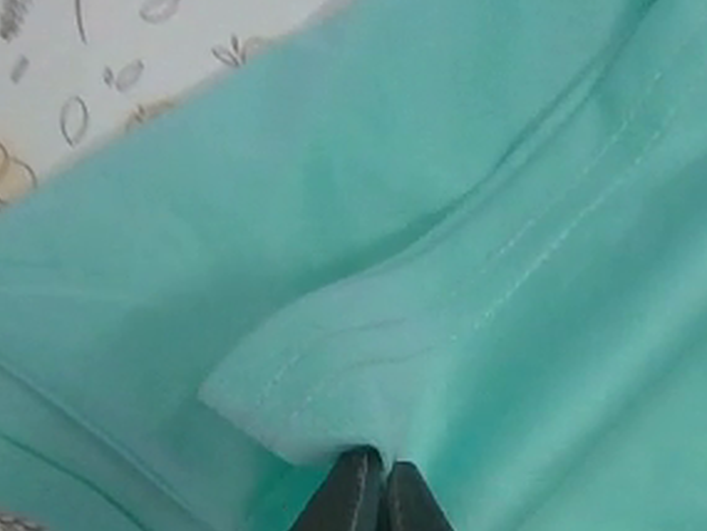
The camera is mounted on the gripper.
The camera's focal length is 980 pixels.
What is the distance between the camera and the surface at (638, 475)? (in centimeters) 21.7
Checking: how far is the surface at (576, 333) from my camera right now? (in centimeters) 20.0
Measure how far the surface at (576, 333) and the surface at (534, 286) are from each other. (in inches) 0.5
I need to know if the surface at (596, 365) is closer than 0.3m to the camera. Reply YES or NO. YES
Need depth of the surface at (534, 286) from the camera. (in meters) 0.203
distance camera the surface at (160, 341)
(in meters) 0.212
